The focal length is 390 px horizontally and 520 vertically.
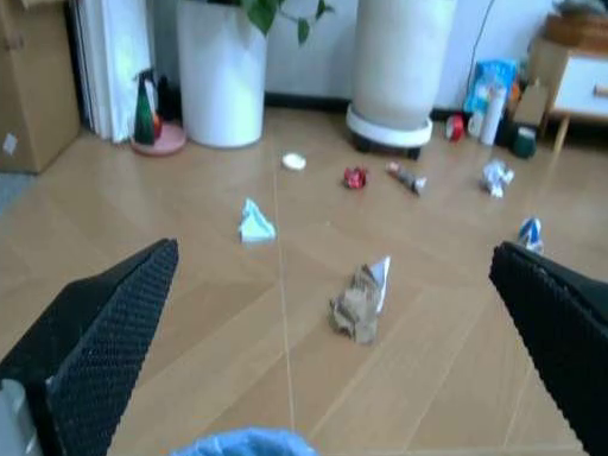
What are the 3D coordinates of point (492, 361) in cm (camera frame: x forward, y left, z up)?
(86.7, -43.3, -23.1)

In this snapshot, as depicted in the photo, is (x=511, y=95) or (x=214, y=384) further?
(x=511, y=95)

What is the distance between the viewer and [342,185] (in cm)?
144.8

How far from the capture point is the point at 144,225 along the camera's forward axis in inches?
44.06

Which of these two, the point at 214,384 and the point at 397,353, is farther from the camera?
the point at 397,353

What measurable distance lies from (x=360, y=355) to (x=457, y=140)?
1429mm

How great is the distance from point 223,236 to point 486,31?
1.71m

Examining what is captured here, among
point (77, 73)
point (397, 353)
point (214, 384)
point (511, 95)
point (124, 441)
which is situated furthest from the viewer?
point (511, 95)

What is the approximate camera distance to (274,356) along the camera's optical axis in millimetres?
810

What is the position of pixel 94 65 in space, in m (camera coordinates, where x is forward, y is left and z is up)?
(1.432, 0.785, 0.454)

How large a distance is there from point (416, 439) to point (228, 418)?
348 millimetres

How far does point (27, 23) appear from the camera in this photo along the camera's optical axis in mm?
1186

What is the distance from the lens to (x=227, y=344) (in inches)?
32.20

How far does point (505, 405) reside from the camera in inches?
30.59

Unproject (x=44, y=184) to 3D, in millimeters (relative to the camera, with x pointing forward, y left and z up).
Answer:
(1224, 838, 104)

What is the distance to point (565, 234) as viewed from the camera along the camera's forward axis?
1364 mm

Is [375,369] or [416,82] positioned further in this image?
[416,82]

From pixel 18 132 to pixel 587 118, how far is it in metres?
2.46

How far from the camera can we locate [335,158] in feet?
5.36

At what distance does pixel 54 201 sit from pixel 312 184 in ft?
2.77

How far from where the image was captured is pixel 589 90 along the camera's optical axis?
1868 mm

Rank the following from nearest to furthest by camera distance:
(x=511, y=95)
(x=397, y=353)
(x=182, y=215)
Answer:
(x=397, y=353), (x=182, y=215), (x=511, y=95)

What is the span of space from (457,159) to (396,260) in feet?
2.82
